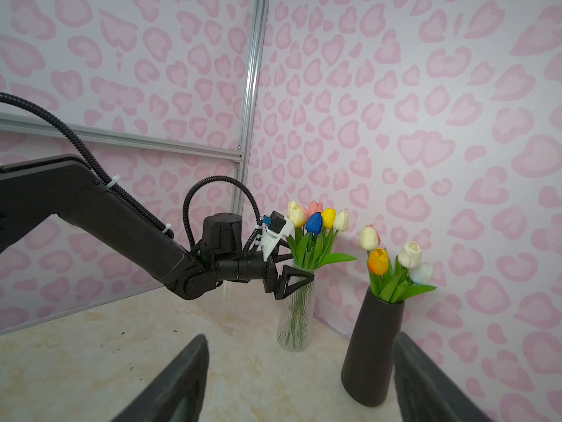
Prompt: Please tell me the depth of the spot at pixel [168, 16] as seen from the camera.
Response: roughly 64.8 cm

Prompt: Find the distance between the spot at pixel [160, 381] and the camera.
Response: roughly 7.2 cm

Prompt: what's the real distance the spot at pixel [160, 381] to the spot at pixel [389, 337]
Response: roughly 46.3 cm

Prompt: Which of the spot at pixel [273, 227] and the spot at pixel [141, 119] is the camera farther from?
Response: the spot at pixel [141, 119]

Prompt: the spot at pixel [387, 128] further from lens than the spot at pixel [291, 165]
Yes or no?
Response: no

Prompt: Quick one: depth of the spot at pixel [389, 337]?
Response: roughly 42.7 cm

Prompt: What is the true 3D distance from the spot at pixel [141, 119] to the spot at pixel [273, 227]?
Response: roughly 48.3 cm

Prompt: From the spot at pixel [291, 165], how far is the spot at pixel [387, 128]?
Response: roughly 31.0 cm

